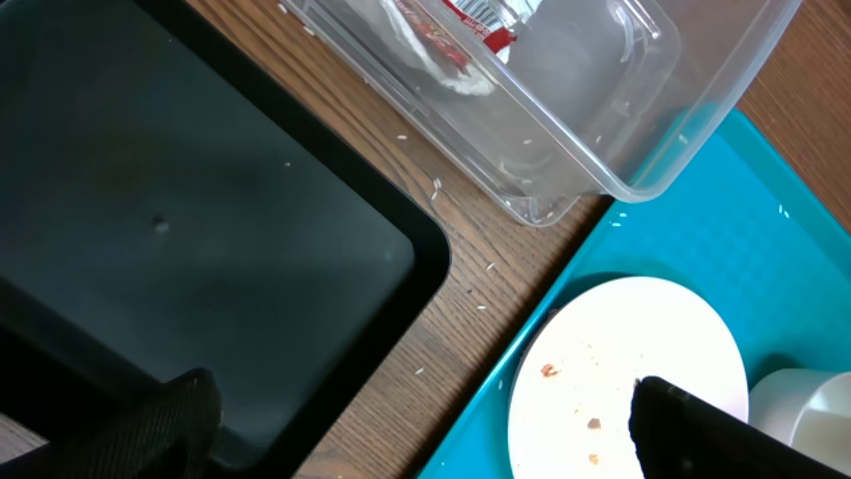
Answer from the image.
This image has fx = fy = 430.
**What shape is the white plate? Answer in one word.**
Round

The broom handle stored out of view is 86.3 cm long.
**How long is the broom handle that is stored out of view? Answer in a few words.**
86.3 cm

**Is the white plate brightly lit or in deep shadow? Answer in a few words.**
Brightly lit

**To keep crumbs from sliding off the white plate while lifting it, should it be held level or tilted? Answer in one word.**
Level

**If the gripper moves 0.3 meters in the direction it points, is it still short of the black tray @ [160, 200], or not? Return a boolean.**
false

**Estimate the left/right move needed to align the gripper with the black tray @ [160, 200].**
left by 0.14 meters

